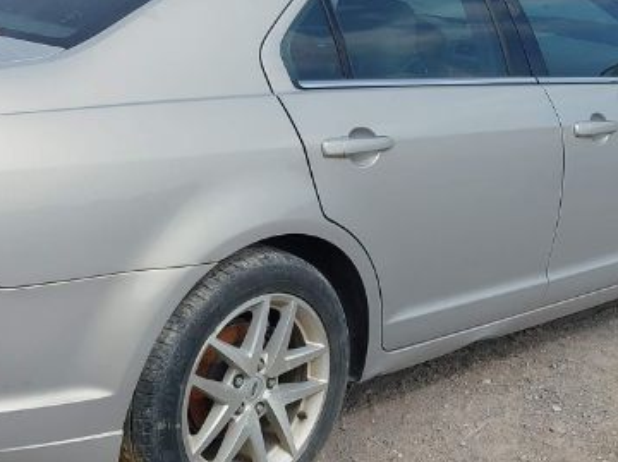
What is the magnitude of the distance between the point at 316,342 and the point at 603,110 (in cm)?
143

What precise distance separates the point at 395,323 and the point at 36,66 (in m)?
1.33

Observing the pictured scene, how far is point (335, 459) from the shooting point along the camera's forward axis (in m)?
3.57

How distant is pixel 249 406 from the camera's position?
311 centimetres

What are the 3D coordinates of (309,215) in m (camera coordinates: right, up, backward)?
(0.00, 0.04, -3.07)

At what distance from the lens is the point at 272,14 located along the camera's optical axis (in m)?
3.17

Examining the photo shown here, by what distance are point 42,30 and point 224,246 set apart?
0.75 meters

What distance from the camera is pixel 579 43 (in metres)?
4.14

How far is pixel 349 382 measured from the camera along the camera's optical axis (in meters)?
3.50

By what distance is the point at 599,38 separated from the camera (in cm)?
424

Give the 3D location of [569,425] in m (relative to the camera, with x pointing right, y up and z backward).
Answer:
(0.83, -0.62, -3.91)

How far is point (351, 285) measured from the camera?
3337mm

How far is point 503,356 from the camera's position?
443 cm

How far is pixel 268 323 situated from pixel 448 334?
77 centimetres

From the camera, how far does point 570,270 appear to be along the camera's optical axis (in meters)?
4.06

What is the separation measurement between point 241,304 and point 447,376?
1.45 metres

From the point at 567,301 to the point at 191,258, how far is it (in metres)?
1.76

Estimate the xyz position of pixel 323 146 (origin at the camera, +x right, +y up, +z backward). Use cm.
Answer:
(4, 22, -310)
